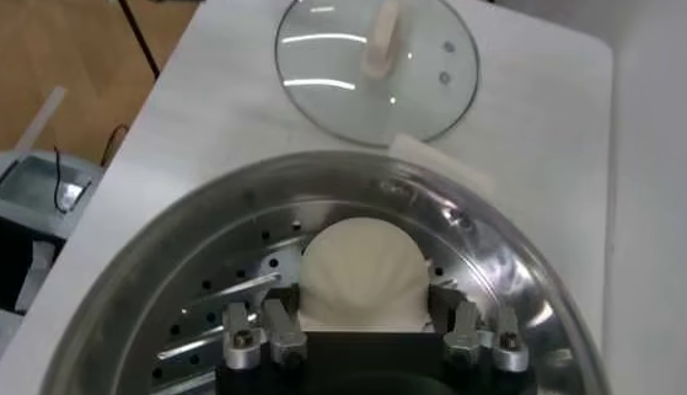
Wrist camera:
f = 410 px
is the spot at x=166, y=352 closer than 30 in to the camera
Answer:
Yes.
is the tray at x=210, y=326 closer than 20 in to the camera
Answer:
Yes.
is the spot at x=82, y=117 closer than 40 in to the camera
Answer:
No.
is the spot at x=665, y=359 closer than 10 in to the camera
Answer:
No.
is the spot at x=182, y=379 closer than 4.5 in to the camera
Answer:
No.
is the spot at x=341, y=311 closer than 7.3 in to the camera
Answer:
No.
